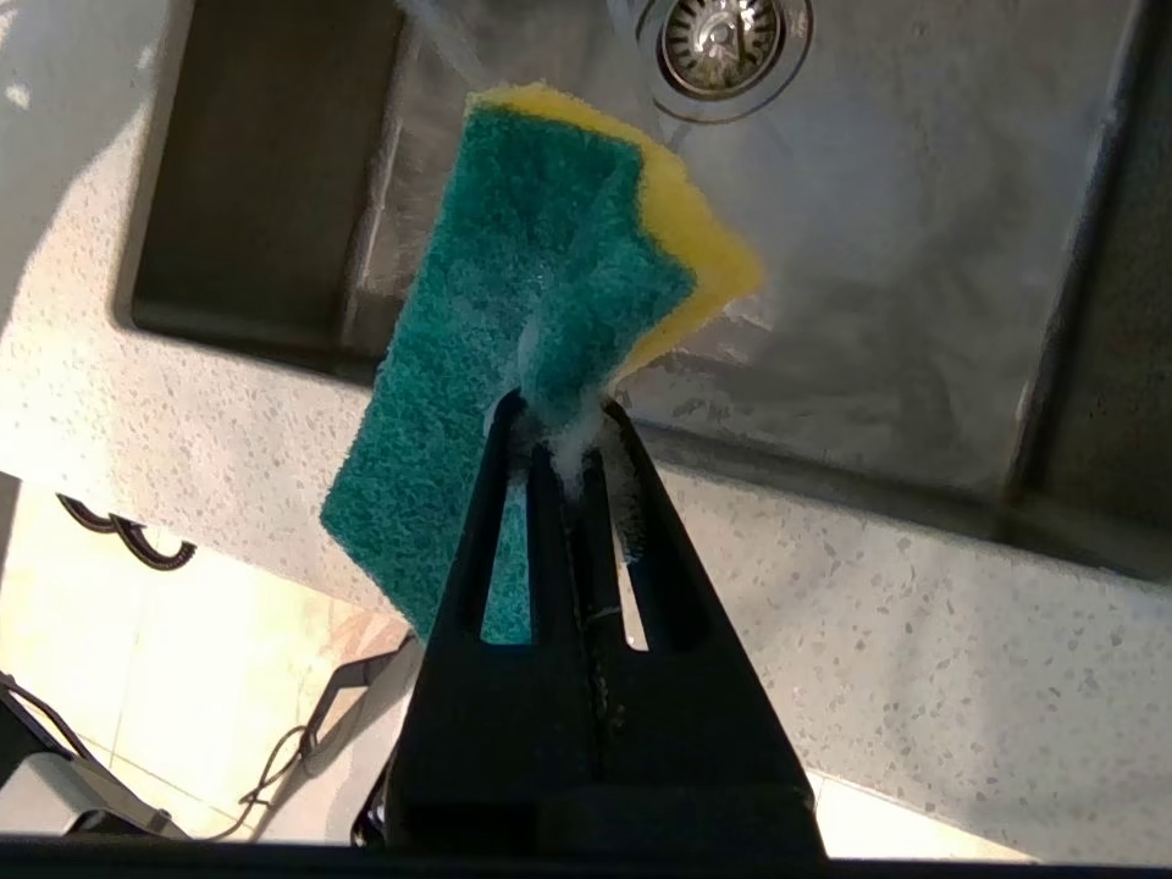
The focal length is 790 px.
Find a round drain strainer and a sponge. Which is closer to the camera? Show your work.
Round drain strainer: at (739, 47), depth ≈ 49.4 cm
Sponge: at (586, 260), depth ≈ 9.9 cm
Depths: 9.9 < 49.4
Closer: sponge
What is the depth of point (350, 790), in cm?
104.5
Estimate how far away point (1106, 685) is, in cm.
26.2
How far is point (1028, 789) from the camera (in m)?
0.269
